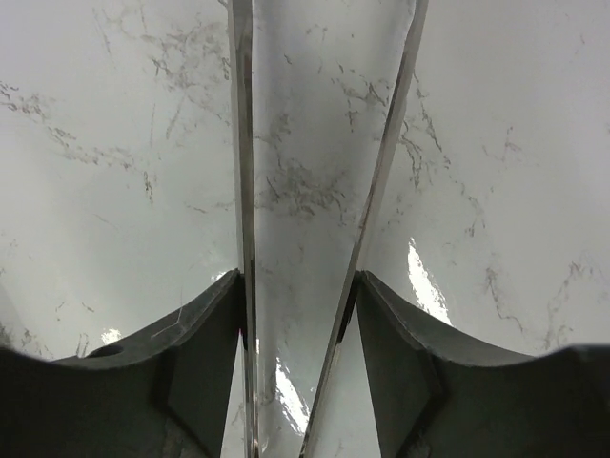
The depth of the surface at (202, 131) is 0.154 m.
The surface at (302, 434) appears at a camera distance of 0.164 m.
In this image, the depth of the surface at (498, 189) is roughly 0.144 m.
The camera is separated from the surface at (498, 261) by 0.147 m.
